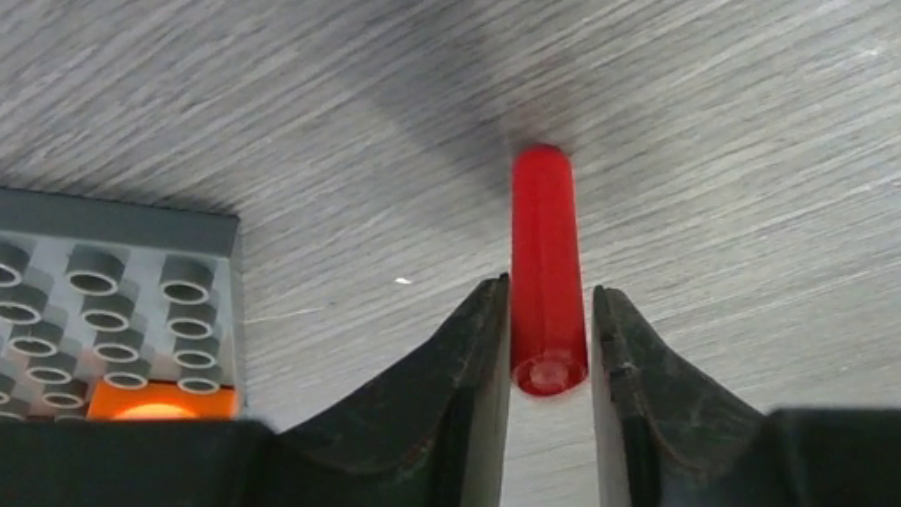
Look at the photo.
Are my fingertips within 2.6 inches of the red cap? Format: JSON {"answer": true}
